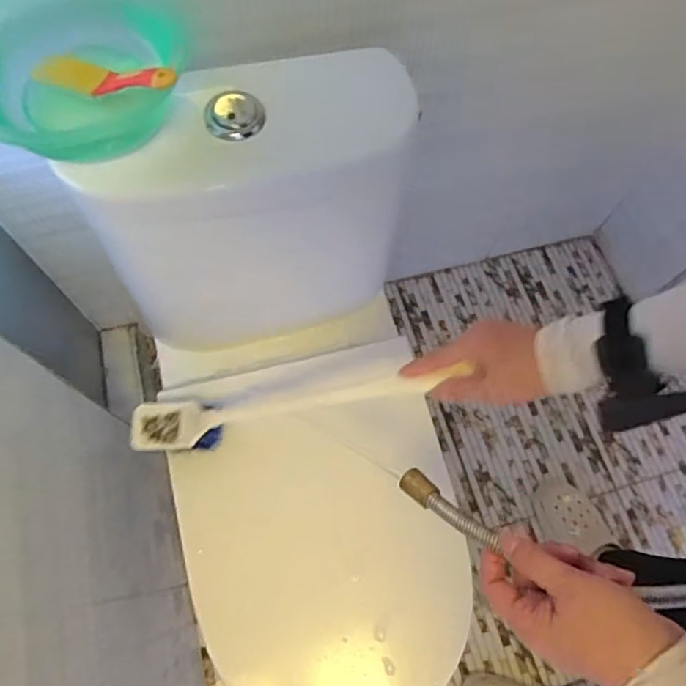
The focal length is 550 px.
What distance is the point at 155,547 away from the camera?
998 millimetres

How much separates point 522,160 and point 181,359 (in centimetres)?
70.8

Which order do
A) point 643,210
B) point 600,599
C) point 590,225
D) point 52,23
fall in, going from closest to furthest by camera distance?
point 600,599
point 52,23
point 643,210
point 590,225

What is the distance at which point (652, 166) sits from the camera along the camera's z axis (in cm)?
104.4

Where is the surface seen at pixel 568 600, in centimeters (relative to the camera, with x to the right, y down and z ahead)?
(13.5, 15.5, 32.7)

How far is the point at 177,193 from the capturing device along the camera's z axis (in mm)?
515

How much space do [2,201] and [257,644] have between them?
65.9cm

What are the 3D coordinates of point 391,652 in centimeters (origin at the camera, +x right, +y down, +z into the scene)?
(5.7, 36.5, 64.3)

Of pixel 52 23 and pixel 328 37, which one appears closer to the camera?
pixel 52 23

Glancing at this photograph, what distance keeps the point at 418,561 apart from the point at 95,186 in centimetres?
56.7

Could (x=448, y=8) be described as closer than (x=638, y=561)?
Yes

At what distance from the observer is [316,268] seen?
0.697m

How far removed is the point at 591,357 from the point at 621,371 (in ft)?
0.077

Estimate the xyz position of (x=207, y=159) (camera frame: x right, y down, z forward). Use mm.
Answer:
(-129, -175, 521)

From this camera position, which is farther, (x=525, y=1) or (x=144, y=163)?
(x=525, y=1)

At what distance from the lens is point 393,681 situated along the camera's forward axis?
24.73 inches

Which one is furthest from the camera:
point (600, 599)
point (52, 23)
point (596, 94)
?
point (596, 94)

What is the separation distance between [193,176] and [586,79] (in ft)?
2.181

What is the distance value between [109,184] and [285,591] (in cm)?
50.0

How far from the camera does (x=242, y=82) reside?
532mm

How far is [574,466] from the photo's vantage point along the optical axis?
1.142 meters

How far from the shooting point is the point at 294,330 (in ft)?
2.671

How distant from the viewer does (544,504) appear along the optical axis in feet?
3.539
